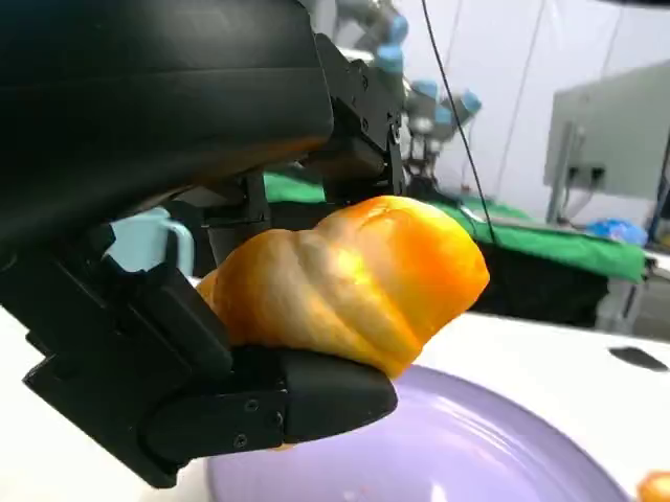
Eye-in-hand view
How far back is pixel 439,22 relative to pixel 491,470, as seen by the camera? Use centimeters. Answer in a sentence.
Subtracting the depth of pixel 491,470 from that of pixel 439,22 gives 172.6 centimeters.

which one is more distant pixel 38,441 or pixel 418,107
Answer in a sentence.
Checking pixel 38,441 against pixel 418,107, the farther from the camera turns out to be pixel 418,107.

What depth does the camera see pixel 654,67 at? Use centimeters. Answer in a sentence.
Pixel 654,67 lies at roughly 121.7 centimeters from the camera.

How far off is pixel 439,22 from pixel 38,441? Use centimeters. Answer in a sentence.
The segment joining pixel 38,441 and pixel 439,22 has a length of 221.5 centimeters.

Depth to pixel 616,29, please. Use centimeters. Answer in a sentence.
From where the picture was taken, pixel 616,29 is about 204.8 centimeters away.

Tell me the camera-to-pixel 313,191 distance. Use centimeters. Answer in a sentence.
Measured from the camera, pixel 313,191 is 83.4 centimeters away.

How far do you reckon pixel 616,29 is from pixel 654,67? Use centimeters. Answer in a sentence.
distance from pixel 616,29 to pixel 654,67 is roughly 110.4 centimeters

